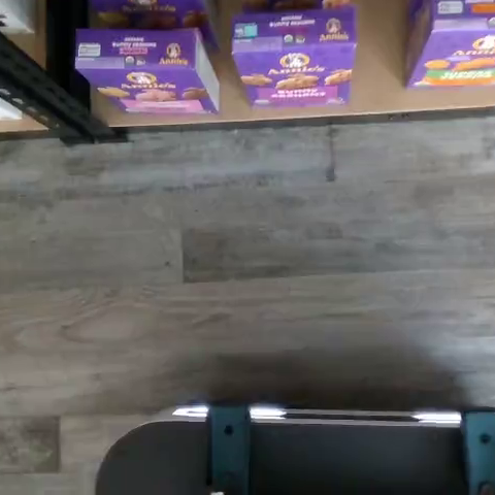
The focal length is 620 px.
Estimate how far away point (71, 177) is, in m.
0.983
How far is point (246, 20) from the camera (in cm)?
69.6
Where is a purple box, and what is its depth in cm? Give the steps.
Location: (294, 57)
Endpoints: (236, 63), (354, 55)
Size in the image = √((354 - 236)² + (63 - 55)²) = 118 px
Physical size ≈ 13.6 cm
Distance = focal length · physical size / size in the image = 620 · 13.6 / 118 = 71.5 cm
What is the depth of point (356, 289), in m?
0.927
